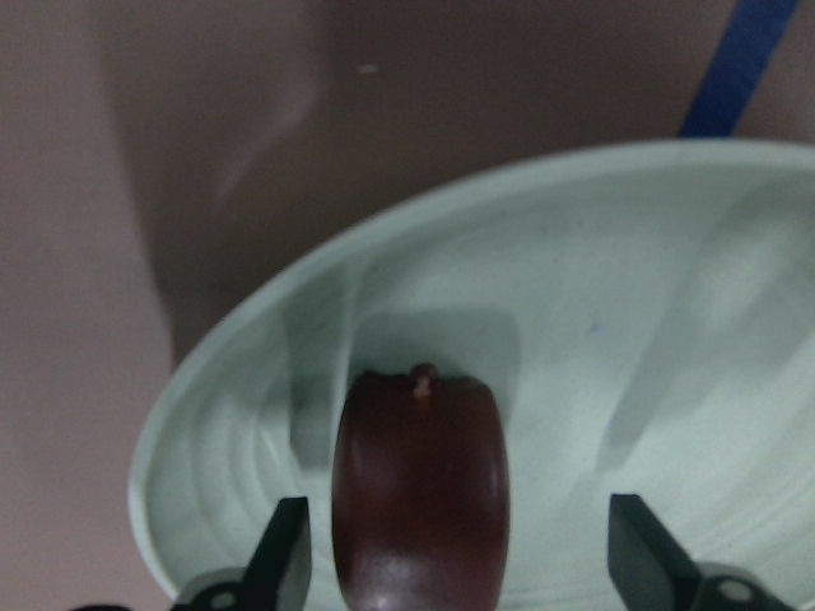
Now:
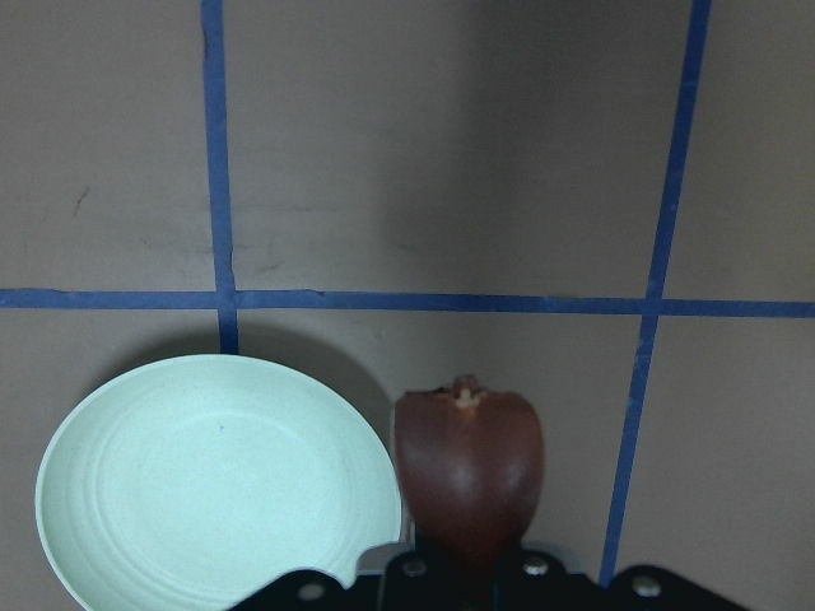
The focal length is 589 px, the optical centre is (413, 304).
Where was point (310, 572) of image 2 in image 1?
on the gripper
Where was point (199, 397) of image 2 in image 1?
[579, 253]
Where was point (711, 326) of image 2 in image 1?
out of view
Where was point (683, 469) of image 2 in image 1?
out of view
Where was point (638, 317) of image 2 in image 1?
out of view
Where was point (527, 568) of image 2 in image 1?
on the gripper
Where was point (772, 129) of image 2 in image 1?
out of view
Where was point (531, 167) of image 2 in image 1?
out of view
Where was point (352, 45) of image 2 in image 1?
out of view
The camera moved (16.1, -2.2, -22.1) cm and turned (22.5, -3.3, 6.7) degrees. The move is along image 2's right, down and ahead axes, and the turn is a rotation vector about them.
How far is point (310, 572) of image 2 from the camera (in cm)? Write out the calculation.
In image 1: it moves with the camera, so can't triangulate
Depth ≈ 10.9 cm
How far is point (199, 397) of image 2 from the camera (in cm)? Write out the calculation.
In image 1: (579, 253)
Lens distortion: small
Corrected for the turn = (579, 253) rotated by (-22.5, 3.3, -6.7) degrees = (630, 468)
Disparity in x = 630 − 199 = 431 px
Pixels from centre = 630 − 413 = 217 px
Depth = (focal length × move right − pixels from centre × move ahead) ÷ disparity = (589 × 16.1 − 217 × (-22.1)) ÷ 431 = (9482.9 − (-4795.7)) ÷ 431 = 14278.6 ÷ 431 = 33.1 cm
